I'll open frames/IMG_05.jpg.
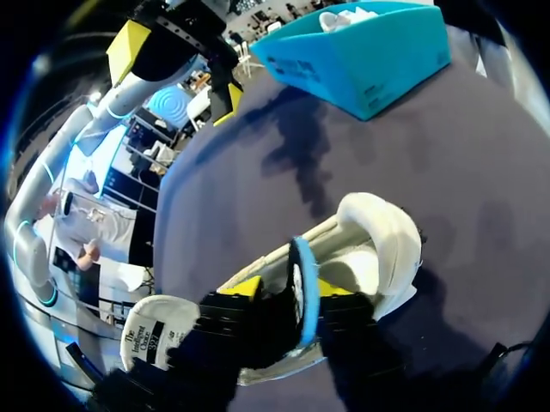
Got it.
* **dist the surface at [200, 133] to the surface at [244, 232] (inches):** 21.9
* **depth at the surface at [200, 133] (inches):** 24.0
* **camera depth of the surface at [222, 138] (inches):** 17.7
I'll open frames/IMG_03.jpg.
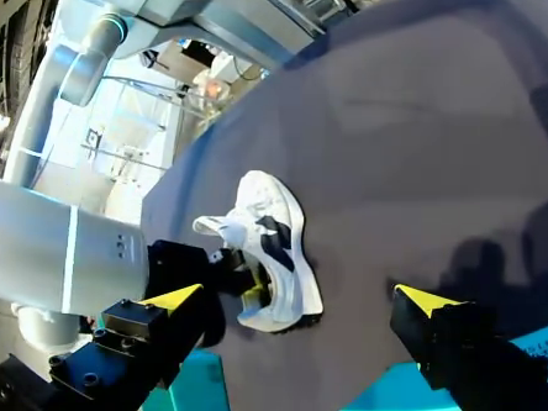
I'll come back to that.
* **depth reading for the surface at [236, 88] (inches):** 90.4
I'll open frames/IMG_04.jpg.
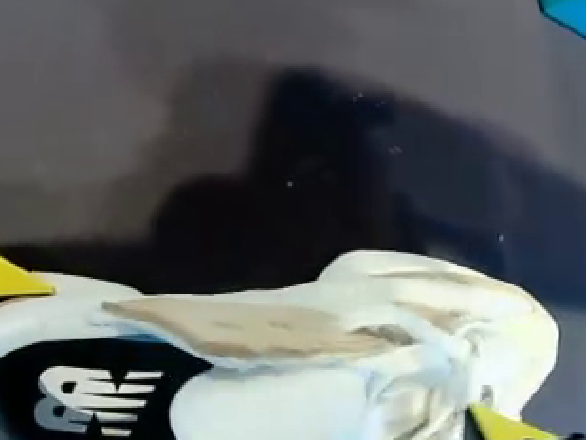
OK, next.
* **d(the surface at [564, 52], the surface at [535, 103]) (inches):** 3.0
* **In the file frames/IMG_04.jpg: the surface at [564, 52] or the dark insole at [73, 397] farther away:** surface at [564, 52]
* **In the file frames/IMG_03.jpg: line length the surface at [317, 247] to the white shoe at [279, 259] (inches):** 2.8
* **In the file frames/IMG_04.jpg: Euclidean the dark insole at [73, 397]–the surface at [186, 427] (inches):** 3.2
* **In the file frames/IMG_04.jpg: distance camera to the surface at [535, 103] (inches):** 9.5
